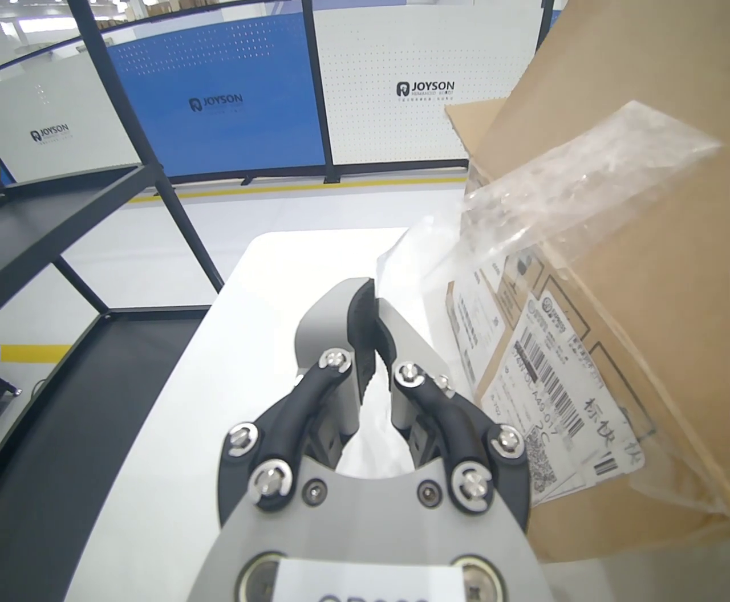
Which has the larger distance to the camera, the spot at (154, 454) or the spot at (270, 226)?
the spot at (270, 226)
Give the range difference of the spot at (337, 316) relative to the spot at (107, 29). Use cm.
about -155 cm
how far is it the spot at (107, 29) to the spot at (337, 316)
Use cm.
about 311 cm
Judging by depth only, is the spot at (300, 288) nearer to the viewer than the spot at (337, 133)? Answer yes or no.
yes
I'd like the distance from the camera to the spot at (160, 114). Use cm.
about 202 cm
